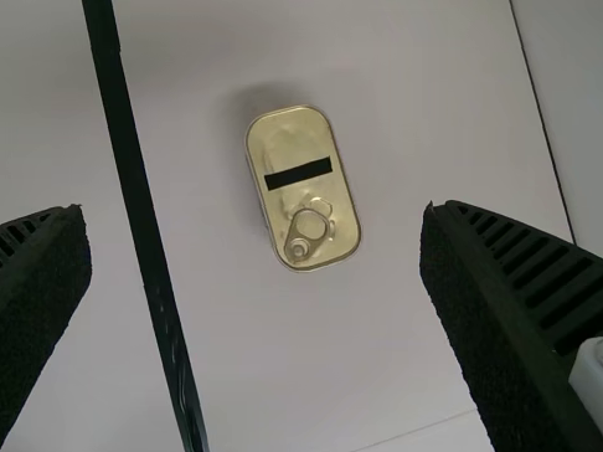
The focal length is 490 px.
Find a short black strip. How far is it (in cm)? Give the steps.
Location: (300, 171)
Edge pixels: (265, 183), (331, 164)
Size in pixels = √((331 - 265)² + (183 - 164)²) = 69 px
Real size ≈ 4.3 cm
Distance = focal length · real size / size in pixels = 490 · 4.3 / 69 = 30.5 cm
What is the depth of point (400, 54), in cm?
36.9
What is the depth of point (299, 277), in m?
0.344
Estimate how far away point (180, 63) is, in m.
0.347
